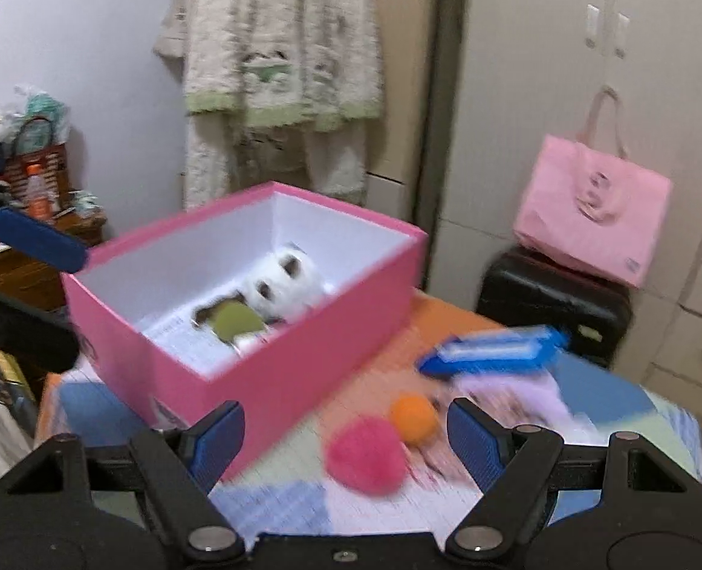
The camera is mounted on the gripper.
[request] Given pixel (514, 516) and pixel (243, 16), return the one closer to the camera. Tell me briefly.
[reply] Of pixel (514, 516) and pixel (243, 16), the one in front from the camera's view is pixel (514, 516).
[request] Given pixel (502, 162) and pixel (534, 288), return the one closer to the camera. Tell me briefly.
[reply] Of pixel (502, 162) and pixel (534, 288), the one in front from the camera's view is pixel (534, 288).
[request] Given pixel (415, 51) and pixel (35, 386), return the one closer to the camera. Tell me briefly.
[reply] Of pixel (415, 51) and pixel (35, 386), the one in front from the camera's view is pixel (35, 386).
